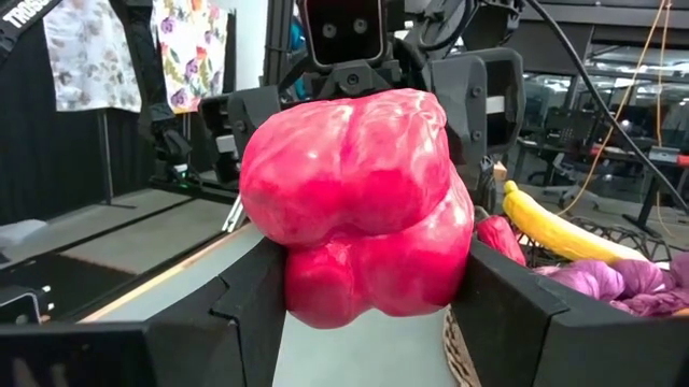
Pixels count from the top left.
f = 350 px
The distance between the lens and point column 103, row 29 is 240 cm.
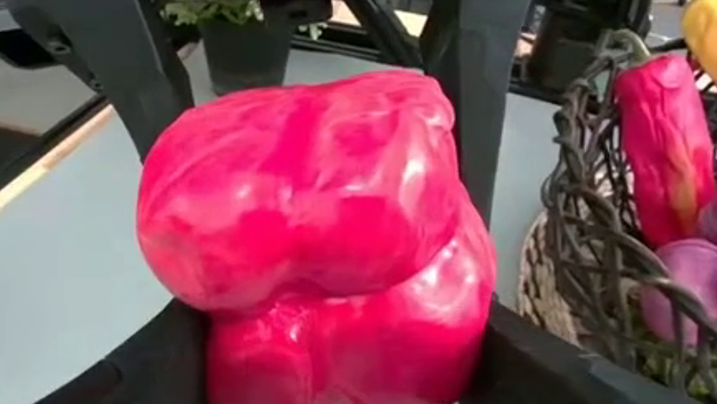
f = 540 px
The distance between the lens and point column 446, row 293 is 9 cm.
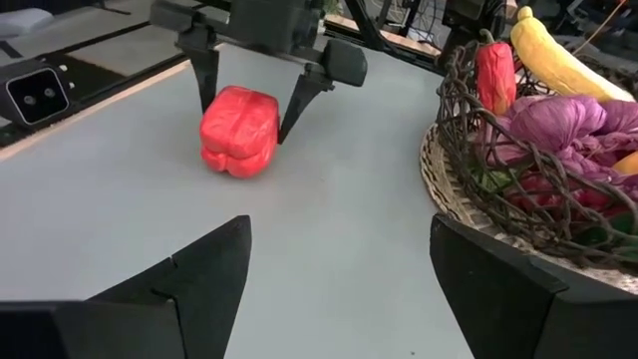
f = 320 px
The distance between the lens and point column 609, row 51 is 316 cm.
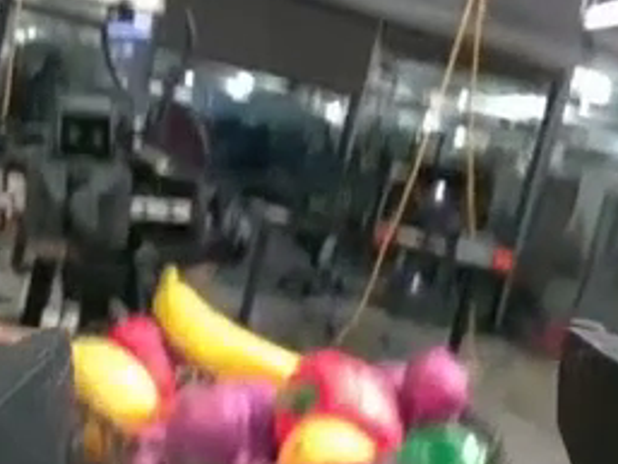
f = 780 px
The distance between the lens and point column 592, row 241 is 486 cm.
